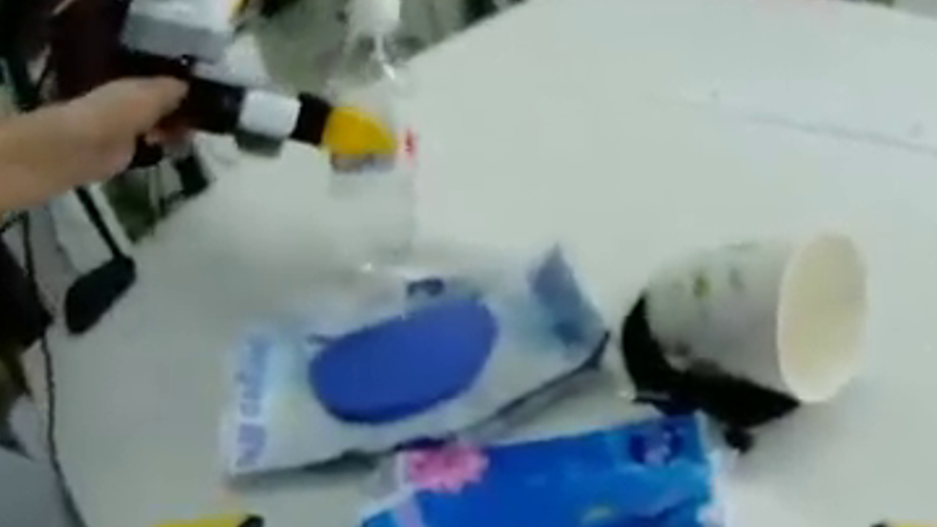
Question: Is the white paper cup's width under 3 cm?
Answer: no

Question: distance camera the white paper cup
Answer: 18.5 cm

